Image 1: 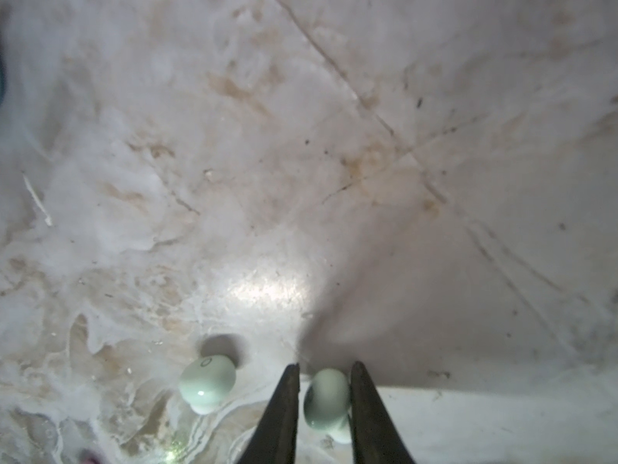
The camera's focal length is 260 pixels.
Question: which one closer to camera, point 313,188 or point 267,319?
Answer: It's point 313,188.

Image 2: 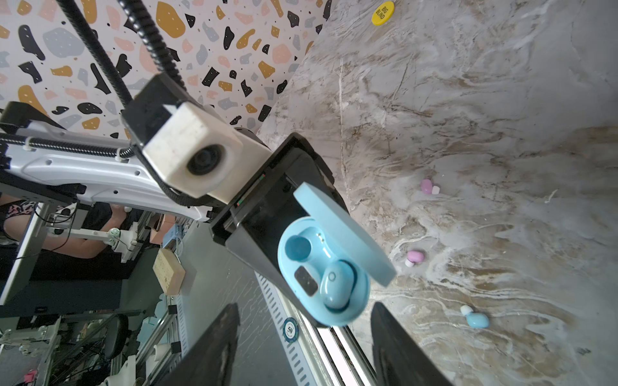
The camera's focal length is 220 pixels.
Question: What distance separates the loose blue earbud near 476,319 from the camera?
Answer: Looks like 252 millimetres.

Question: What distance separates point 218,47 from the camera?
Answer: Around 590 millimetres.

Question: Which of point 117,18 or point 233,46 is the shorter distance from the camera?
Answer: Point 117,18 sits closer.

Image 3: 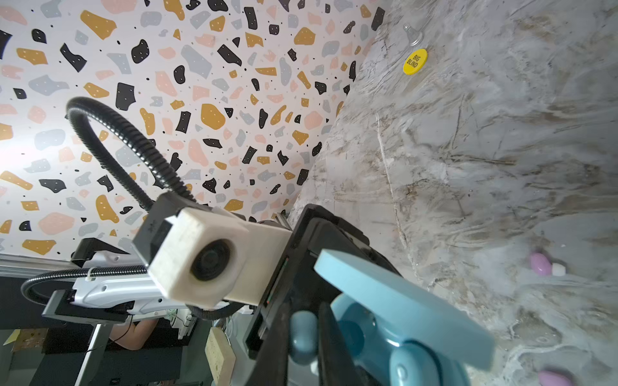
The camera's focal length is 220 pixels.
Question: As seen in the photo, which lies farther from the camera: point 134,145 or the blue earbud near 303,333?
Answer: Farther: point 134,145

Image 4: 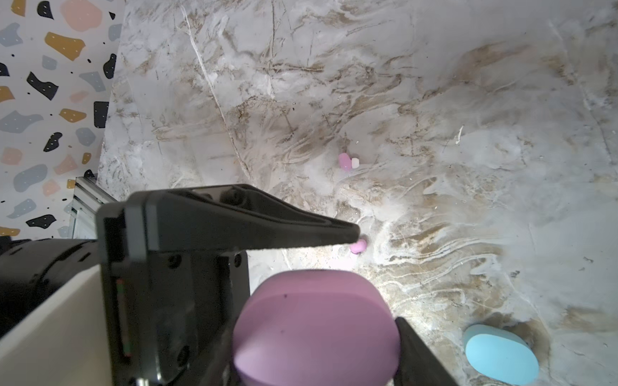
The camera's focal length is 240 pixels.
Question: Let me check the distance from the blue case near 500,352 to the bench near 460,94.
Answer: About 247 millimetres.

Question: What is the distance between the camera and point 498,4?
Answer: Approximately 233 millimetres.

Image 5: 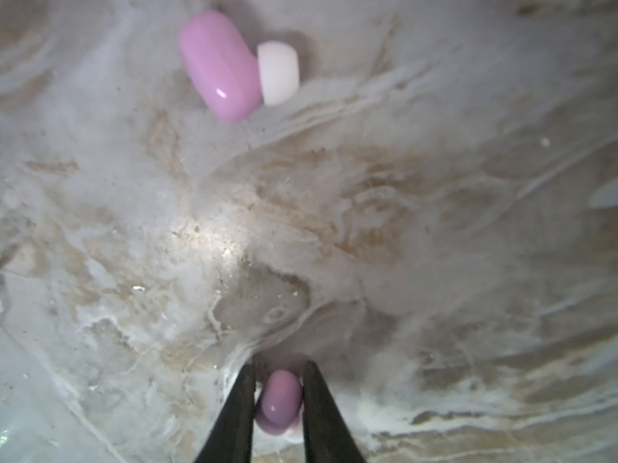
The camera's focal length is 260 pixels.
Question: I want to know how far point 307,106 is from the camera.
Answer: Its depth is about 68 millimetres.

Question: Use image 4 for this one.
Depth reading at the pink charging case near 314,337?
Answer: 80 millimetres or so.

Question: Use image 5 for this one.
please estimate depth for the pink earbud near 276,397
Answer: 86 millimetres or so.

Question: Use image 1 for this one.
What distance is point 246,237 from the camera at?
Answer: It's roughly 87 millimetres from the lens.

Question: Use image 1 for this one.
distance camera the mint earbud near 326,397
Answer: About 84 millimetres.

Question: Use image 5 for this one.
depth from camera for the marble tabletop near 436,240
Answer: Somewhere near 79 millimetres.

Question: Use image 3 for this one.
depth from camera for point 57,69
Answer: Close to 439 millimetres.

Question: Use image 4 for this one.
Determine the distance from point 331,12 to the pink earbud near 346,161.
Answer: Roughly 180 millimetres.

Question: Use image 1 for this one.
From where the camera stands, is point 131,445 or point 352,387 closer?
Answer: Point 352,387 is in front.

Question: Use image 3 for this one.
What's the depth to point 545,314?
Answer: Depth: 220 millimetres.

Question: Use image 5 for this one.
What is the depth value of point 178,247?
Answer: Around 81 millimetres.

